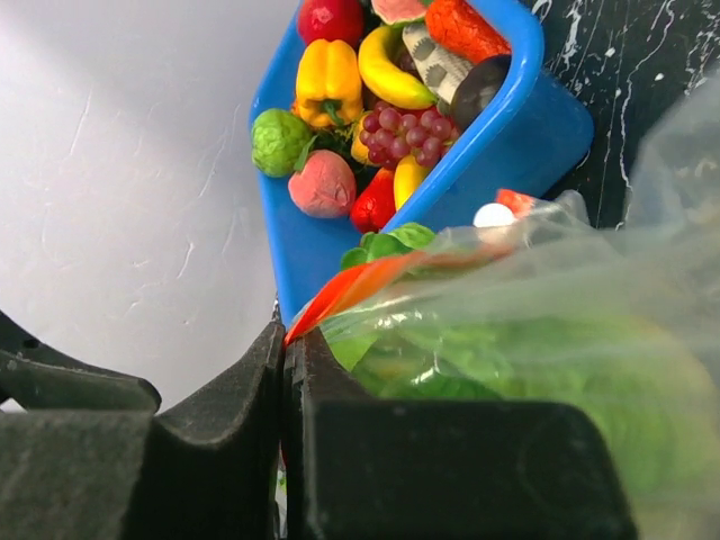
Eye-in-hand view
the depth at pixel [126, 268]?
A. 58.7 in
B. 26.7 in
B.
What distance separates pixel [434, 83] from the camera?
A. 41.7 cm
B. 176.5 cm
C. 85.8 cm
A.
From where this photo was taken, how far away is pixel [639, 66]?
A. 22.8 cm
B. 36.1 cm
B.
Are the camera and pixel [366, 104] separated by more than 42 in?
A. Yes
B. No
B.
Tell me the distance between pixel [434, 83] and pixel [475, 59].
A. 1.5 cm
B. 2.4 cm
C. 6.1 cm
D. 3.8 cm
D.
